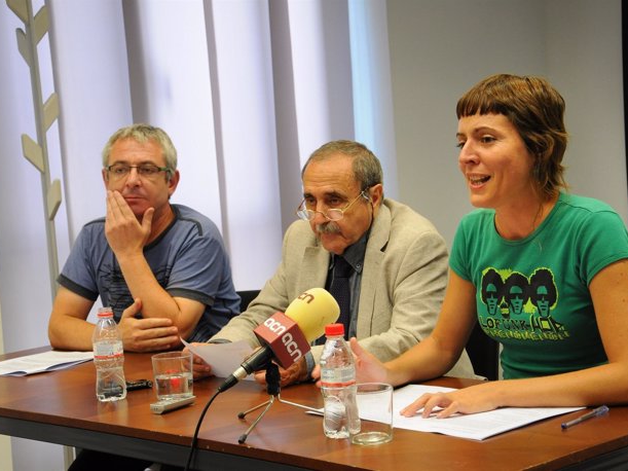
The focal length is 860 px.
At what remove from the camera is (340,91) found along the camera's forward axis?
13.8 feet

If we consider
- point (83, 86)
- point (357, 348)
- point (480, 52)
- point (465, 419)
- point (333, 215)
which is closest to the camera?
point (465, 419)

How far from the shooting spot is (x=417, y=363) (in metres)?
2.11

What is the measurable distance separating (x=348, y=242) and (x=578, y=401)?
3.50 feet

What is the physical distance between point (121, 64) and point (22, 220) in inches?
32.0

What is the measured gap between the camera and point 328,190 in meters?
2.60

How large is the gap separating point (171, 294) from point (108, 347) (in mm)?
766

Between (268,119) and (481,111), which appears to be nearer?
(481,111)

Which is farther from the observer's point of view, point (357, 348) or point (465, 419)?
point (357, 348)

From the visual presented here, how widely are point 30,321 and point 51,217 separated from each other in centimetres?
55

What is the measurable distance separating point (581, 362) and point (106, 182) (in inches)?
72.5

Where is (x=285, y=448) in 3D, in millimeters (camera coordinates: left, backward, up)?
(53, -1575, -392)

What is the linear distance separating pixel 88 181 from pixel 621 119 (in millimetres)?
2638

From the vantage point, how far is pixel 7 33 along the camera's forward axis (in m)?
3.70

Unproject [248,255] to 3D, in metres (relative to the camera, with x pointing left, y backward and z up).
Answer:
(0.31, -4.08, -0.10)

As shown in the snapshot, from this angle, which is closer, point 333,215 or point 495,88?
point 495,88

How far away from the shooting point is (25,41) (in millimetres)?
3422

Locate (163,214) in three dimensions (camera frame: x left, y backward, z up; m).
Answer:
(0.54, -3.10, 0.08)

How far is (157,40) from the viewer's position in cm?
385

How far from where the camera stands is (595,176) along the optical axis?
14.9ft

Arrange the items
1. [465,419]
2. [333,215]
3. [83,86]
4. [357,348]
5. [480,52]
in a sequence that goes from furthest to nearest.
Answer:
[480,52] > [83,86] > [333,215] > [357,348] > [465,419]

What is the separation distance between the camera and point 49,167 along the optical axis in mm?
3703

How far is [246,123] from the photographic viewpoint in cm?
400
